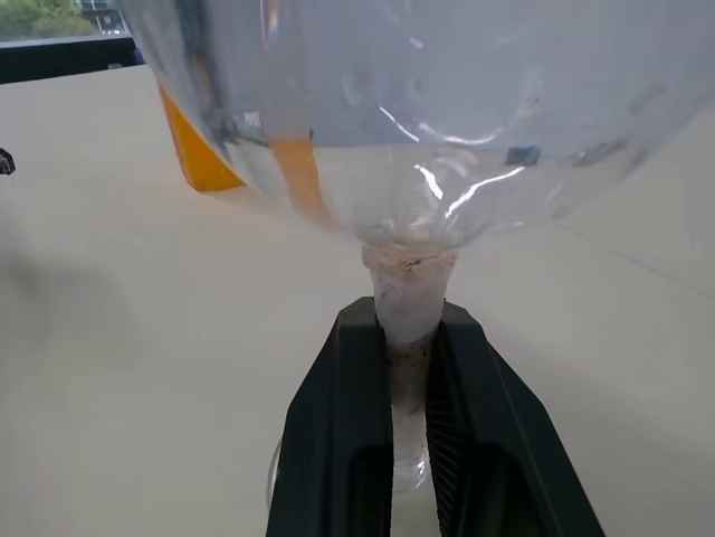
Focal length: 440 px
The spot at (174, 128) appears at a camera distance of 23 cm.
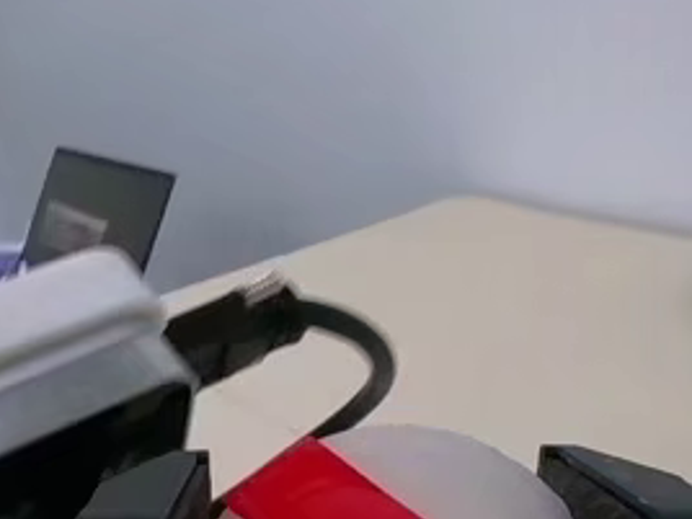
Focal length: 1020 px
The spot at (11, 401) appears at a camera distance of 15 cm.
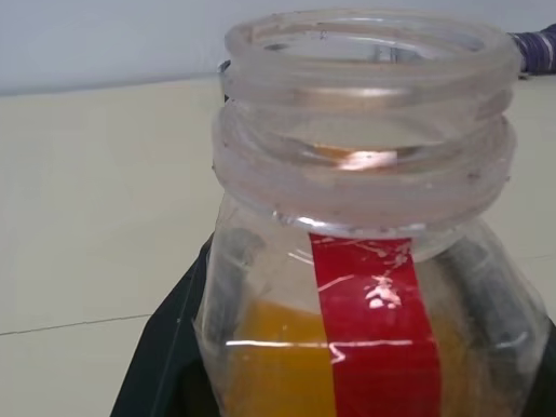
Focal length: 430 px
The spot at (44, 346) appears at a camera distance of 22 cm.
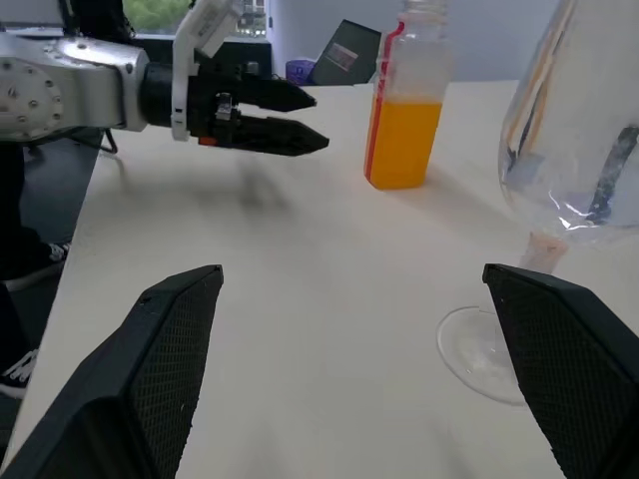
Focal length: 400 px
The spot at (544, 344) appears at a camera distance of 8 cm.
